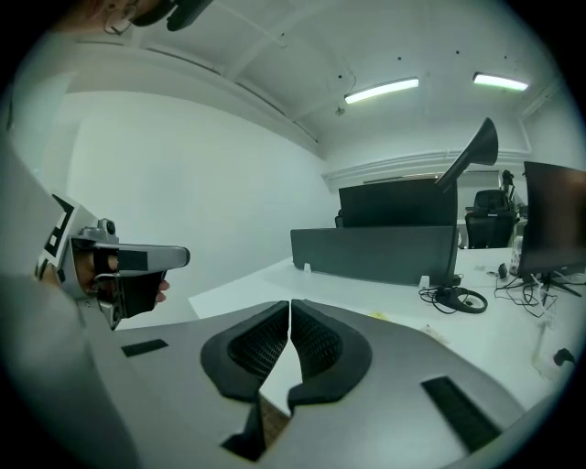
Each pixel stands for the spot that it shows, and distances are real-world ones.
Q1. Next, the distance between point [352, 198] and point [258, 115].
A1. 2.28 m

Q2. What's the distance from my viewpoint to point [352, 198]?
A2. 0.71 m

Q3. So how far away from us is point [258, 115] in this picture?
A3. 1.88 m

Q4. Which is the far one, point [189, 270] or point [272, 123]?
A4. Point [272, 123]

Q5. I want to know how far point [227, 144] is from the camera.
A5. 1.42 m

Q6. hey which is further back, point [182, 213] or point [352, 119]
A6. Point [352, 119]

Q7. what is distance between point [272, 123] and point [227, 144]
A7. 1.22 m

